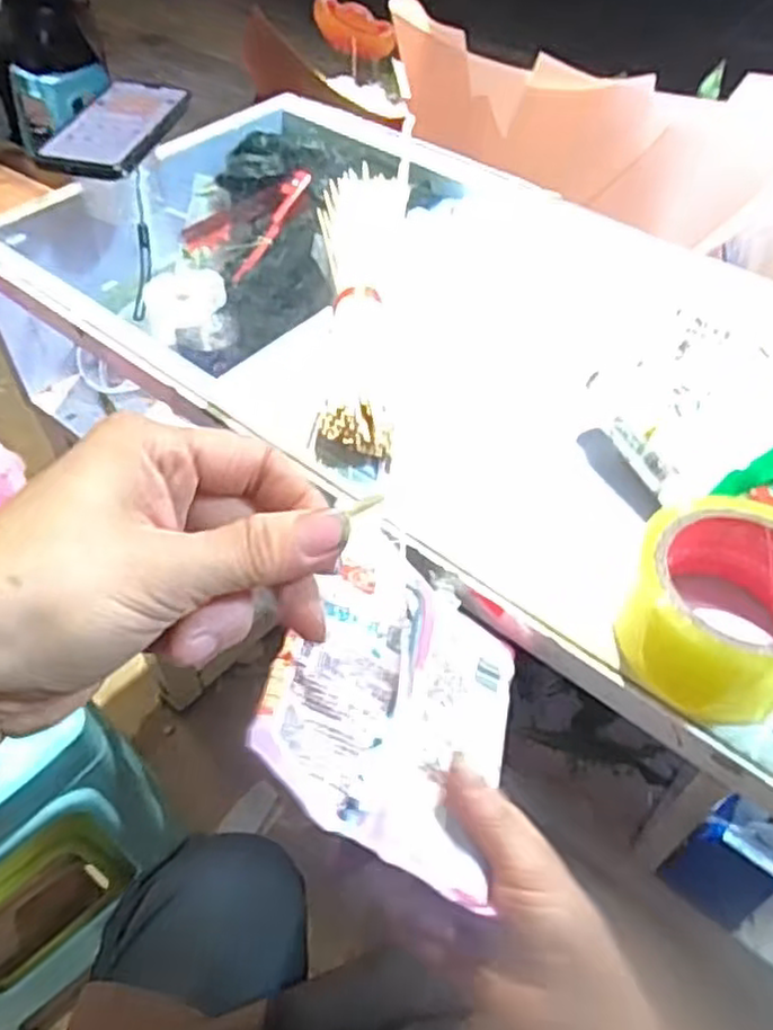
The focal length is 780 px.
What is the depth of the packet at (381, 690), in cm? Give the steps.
Edge pixels: (366, 514), (492, 914)
True span parallel to the image plane ~ 19.0 cm
Apparent span = sqrt((492 - 366)**2 + (914 - 514)**2) = 419 px
Depth = focal length * true span / apparent span = 780 * 19.0 / 419 = 35.4 cm
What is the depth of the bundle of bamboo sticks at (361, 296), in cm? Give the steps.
Edge pixels: (365, 164), (348, 449)
True span parallel to the image plane ~ 21.4 cm
Apparent span = sqrt((365 - 348)**2 + (449 - 164)**2) = 286 px
Depth = focal length * true span / apparent span = 780 * 21.4 / 286 = 58.4 cm
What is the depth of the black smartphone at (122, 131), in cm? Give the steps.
Edge pixels: (34, 158), (189, 93)
True span parallel to the image plane ~ 13.8 cm
Apparent span = sqrt((189 - 34)**2 + (158 - 93)**2) = 168 px
Depth = focal length * true span / apparent span = 780 * 13.8 / 168 = 64.1 cm
